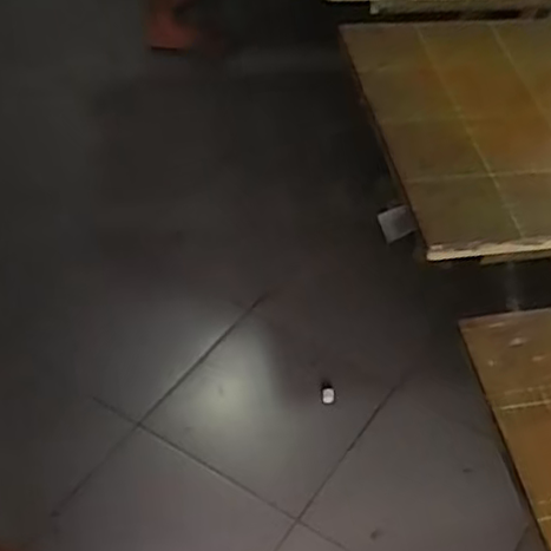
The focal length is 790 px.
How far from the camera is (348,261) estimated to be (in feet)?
6.64

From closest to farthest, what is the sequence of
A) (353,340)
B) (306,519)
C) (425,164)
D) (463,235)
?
1. (463,235)
2. (425,164)
3. (306,519)
4. (353,340)

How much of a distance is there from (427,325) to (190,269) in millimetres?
603

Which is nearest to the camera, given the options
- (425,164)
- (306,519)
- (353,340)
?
(425,164)

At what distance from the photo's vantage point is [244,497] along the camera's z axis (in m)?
1.58

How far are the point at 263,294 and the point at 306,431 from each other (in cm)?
40.6

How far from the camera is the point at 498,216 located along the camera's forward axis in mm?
772

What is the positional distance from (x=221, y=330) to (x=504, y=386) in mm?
1332

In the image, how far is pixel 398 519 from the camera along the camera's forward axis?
1507 mm

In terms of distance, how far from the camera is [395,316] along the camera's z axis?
6.291 ft

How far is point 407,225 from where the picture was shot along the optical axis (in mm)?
2051

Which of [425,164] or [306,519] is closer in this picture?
[425,164]

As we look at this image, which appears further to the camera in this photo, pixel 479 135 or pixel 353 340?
pixel 353 340

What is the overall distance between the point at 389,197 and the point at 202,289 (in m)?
0.56

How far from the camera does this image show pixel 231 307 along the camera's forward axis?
6.460 ft

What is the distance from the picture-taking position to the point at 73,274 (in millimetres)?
2026

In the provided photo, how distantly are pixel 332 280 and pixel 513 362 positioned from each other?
1355mm

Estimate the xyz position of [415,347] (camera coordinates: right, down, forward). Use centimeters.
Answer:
(33.9, 17.5, 185.3)

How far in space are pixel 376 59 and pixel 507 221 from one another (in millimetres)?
282

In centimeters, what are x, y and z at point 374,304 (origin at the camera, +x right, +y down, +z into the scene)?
(25.1, 7.7, 195.1)

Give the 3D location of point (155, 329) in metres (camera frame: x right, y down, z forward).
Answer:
(-0.285, 0.139, 1.966)

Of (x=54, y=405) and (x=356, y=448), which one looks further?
(x=54, y=405)

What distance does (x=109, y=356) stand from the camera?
6.506ft
